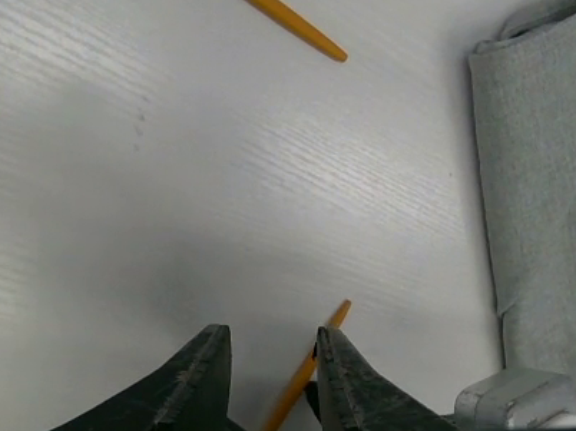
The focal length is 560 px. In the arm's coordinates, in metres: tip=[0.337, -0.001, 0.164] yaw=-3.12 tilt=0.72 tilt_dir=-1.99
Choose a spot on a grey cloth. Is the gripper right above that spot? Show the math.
Grey cloth: at (535, 73)
Spot straight below the gripper: (179, 236)
Gap right in the image ≈ 0.187 m
Gap up in the image ≈ 0.081 m
Image right, in the arm's axes = (cos(yaw), sin(yaw)) = (cos(-3.12), sin(-3.12)) = (-1.000, -0.022)
Image up, in the arm's axes = (-sin(yaw), cos(yaw)) = (0.022, -1.000)
Move = gap right · image right + gap up · image up = 0.187 · (-1.000, -0.022) + 0.081 · (0.022, -1.000) = (-0.185, -0.085) m
Target = tip + move = (0.337, -0.001) + (-0.185, -0.085) = (0.152, -0.086) m
Distance to move = √((-0.185)² + (-0.085)²) = 0.204 m
Lined up (within 0.02 m)? 0.204 ≥ 0.02, so no
